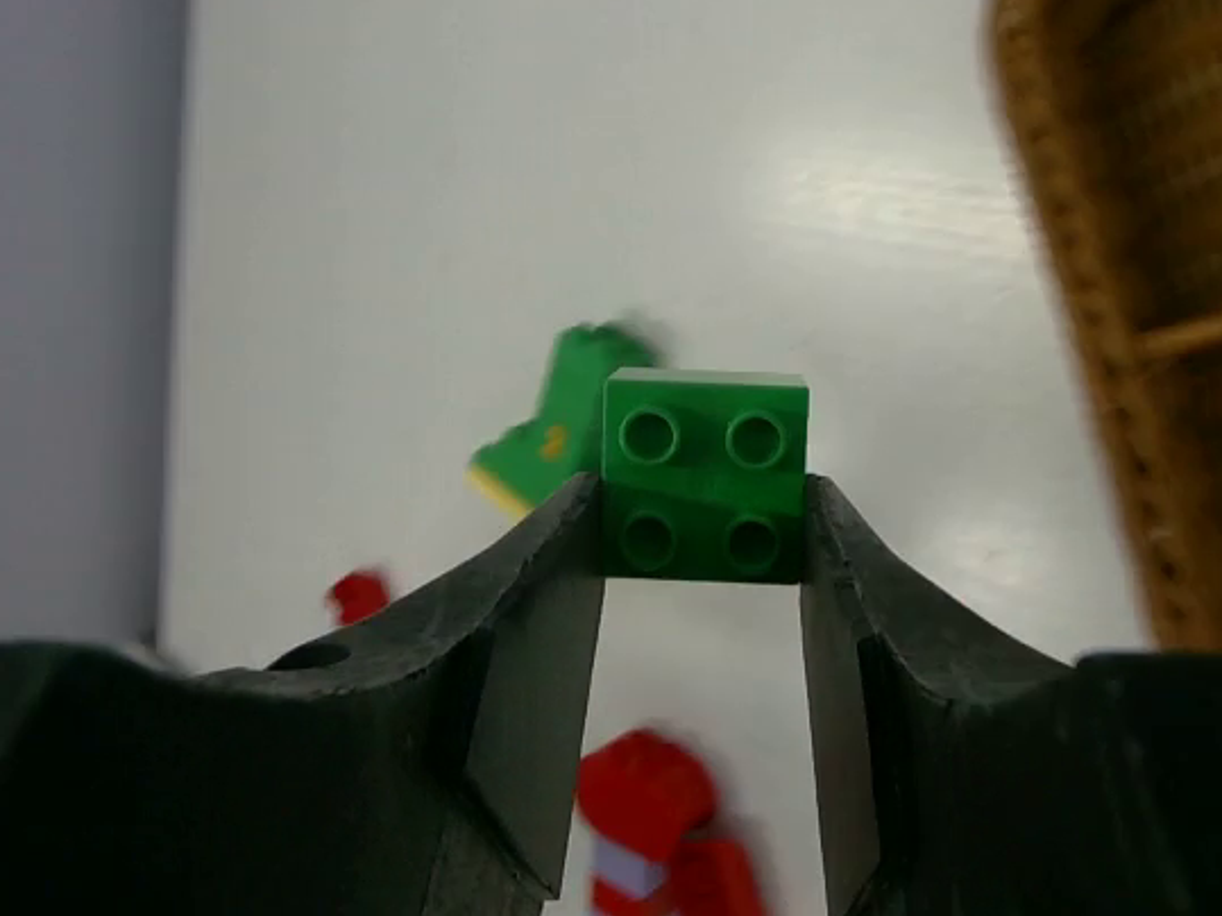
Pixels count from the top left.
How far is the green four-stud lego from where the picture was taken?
5.3 inches

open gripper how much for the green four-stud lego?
1.2 inches

